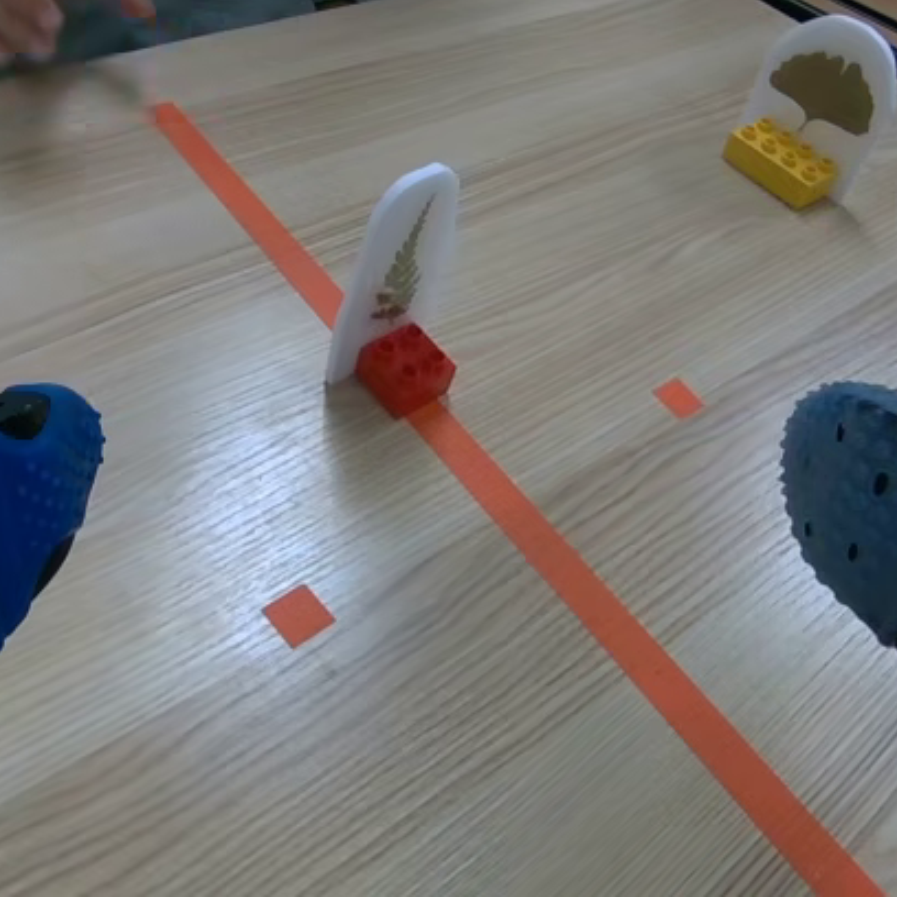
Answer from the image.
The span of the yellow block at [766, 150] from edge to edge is 1.5 inches.
